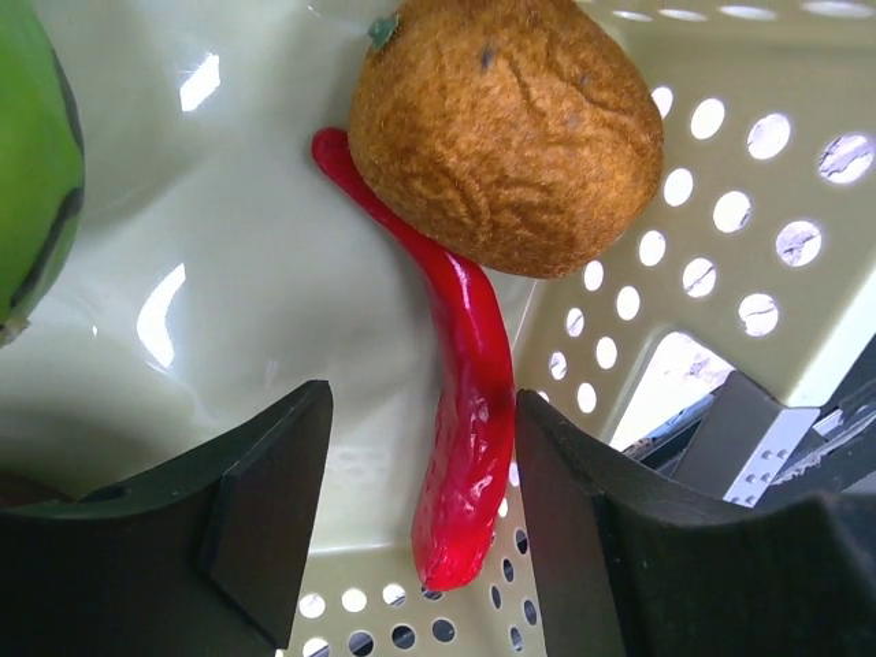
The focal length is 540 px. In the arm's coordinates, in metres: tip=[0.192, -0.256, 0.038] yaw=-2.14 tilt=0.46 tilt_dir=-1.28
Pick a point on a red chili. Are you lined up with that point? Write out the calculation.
Red chili: at (472, 397)
Going straight down, the gripper lands at: (402, 367)
Error right in the picture ≈ 0.015 m
Error up in the picture ≈ 0.000 m
Picture right, in the arm's axes = (cos(yaw), sin(yaw)) = (cos(-2.14), sin(-2.14)) = (-0.539, -0.842)
Picture up, in the arm's axes = (-sin(yaw), cos(yaw)) = (0.842, -0.539)
Move = error right * picture right + error up * picture up = 0.015 * (-0.539, -0.842) + 0.000 * (0.842, -0.539) = (-0.008, -0.013) m
New position = tip + move = (0.192, -0.256) + (-0.008, -0.013) = (0.184, -0.269) m
Length of the move = sqrt((-0.008)^2 + (-0.013)^2) = 0.015 m
Lined up (within 0.02 m)? 0.015 < 0.02, so yes
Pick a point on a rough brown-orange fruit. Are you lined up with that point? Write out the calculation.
Rough brown-orange fruit: at (507, 130)
Going straight down, the gripper lands at: (402, 367)
Error right in the picture ≈ 0.011 m
Error up in the picture ≈ 0.075 m
Picture right, in the arm's axes = (cos(yaw), sin(yaw)) = (cos(-2.14), sin(-2.14)) = (-0.539, -0.842)
Picture up, in the arm's axes = (-sin(yaw), cos(yaw)) = (0.842, -0.539)
Move = error right * picture right + error up * picture up = 0.011 * (-0.539, -0.842) + 0.075 * (0.842, -0.539) = (0.057, -0.050) m
New position = tip + move = (0.192, -0.256) + (0.057, -0.050) = (0.249, -0.306) m
Length of the move = sqrt(0.057^2 + (-0.050)^2) = 0.076 m
Lined up (within 0.02 m)? 0.076 >= 0.02, so no
